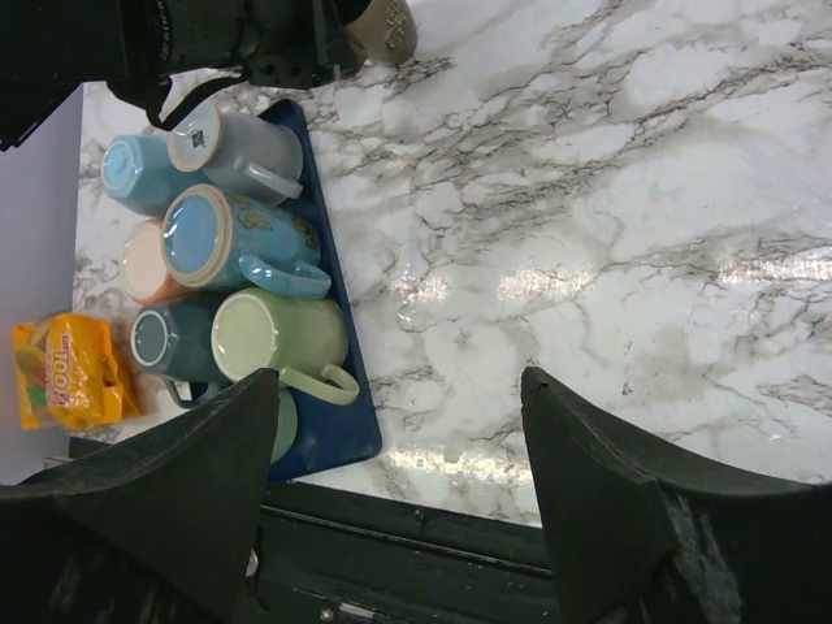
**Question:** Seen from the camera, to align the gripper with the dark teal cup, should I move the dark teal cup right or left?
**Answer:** right

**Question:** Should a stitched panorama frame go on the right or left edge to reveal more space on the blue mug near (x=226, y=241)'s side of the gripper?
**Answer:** left

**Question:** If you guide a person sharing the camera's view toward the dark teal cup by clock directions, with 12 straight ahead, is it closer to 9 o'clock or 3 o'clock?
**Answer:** 9 o'clock

